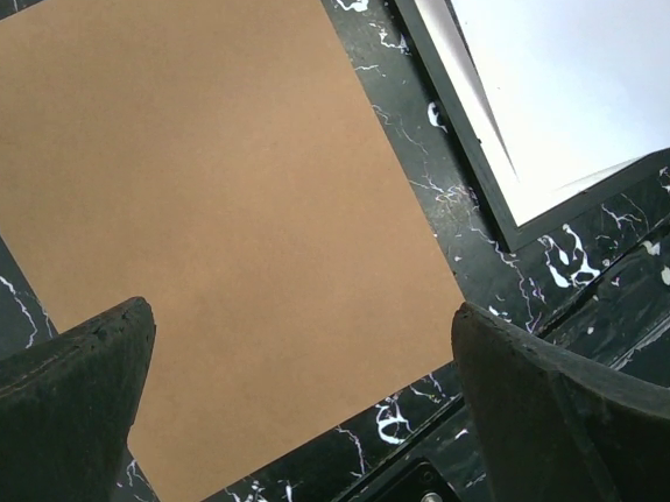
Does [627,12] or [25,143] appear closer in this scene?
[25,143]

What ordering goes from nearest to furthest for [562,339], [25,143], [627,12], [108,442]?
[108,442]
[25,143]
[627,12]
[562,339]

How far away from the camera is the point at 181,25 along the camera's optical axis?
0.380 meters

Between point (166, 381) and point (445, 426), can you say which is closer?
point (166, 381)

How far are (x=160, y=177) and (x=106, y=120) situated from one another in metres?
0.058

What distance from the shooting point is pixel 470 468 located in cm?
45.8

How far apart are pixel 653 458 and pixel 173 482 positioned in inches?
16.44

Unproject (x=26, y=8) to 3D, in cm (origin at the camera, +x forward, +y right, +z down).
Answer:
(35.9, -23.0, -18.1)

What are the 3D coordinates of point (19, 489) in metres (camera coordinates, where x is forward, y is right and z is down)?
(0.078, -0.051, 0.039)

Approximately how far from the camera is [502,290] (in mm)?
448

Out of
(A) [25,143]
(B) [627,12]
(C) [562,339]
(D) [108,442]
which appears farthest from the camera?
(C) [562,339]

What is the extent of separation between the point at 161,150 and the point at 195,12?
11.0cm

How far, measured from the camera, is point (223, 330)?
15.91 inches

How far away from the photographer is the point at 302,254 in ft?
1.350

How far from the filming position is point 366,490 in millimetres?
442

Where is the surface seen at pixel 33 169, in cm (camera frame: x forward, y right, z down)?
(36.8, -22.9, -6.2)

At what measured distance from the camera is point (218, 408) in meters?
0.409

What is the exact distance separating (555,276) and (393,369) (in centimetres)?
16.7

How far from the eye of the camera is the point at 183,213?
15.41 inches

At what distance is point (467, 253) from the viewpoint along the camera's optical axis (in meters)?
0.439

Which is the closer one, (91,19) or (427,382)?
(91,19)

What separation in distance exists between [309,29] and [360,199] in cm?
14.1

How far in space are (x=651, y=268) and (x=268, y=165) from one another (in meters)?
0.361
